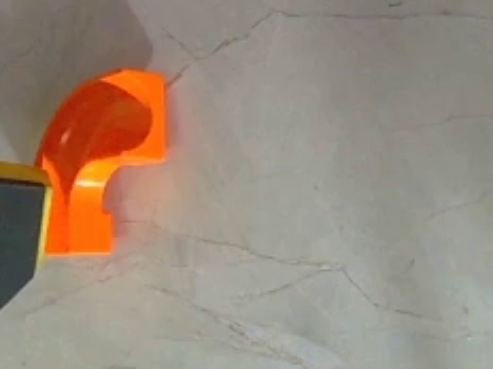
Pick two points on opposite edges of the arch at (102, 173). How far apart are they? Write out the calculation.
True span: about 6.8 cm
Edges: (102, 75), (102, 253)
Apparent span = 253 - 75 = 178 px
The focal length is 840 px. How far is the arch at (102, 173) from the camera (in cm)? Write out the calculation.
Depth = focal length * true span / apparent span = 840 * 6.8 / 178 = 32.1 cm
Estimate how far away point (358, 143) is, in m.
0.262
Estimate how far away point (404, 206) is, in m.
0.253
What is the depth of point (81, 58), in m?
0.332
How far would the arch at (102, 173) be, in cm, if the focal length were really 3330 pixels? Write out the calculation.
Depth = focal length * true span / apparent span = 3330 * 6.8 / 178 = 127.2 cm
